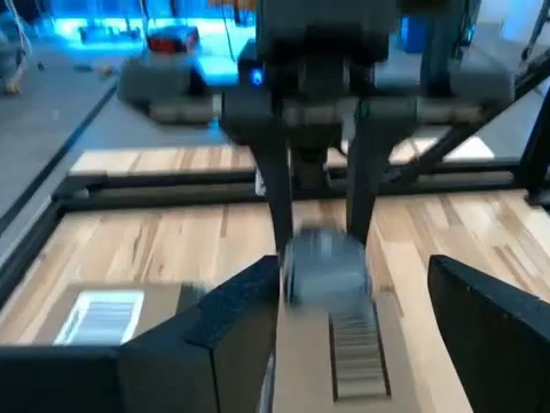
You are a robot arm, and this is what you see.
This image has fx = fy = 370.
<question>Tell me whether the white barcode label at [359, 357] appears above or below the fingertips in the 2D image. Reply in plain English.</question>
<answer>The white barcode label at [359, 357] appears below the fingertips in the 2D image.</answer>
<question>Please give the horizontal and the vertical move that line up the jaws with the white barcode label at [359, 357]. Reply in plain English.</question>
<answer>Roughly 1.4 cm to the right and 13.2 cm down.</answer>
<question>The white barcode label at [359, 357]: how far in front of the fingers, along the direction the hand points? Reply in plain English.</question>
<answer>Around 11.5 cm to go.</answer>
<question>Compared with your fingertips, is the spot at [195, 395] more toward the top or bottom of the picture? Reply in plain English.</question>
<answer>The spot at [195, 395] is nearer the bottom of the picture than the fingertips.</answer>
